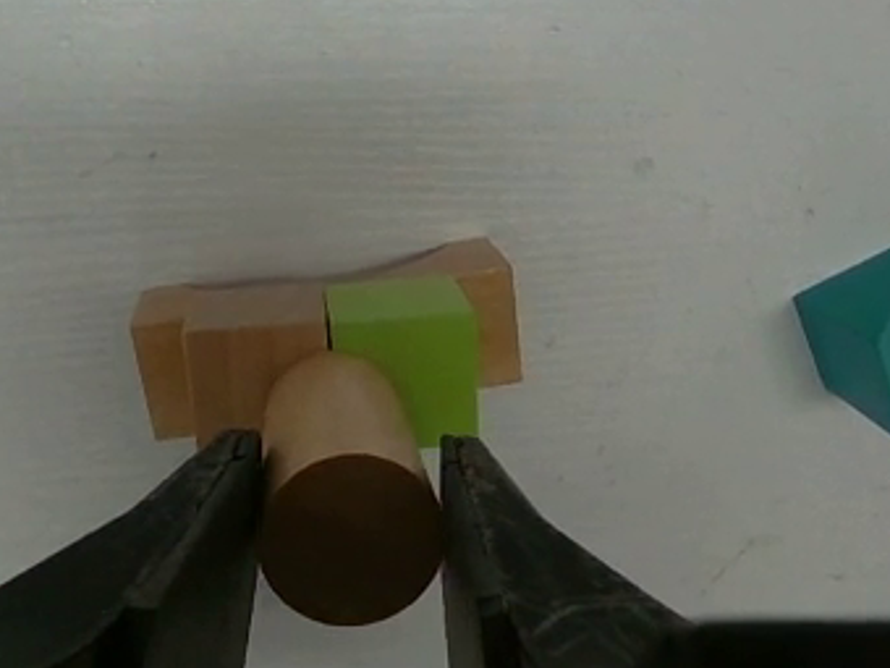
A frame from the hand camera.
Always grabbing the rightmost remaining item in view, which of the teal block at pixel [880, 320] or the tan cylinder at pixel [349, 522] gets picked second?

the tan cylinder

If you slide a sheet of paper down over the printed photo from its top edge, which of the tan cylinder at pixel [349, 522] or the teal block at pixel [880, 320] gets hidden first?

the teal block

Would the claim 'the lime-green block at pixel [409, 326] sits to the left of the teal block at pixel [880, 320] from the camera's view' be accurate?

yes

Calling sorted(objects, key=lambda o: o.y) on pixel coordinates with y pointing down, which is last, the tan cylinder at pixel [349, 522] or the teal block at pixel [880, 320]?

the tan cylinder

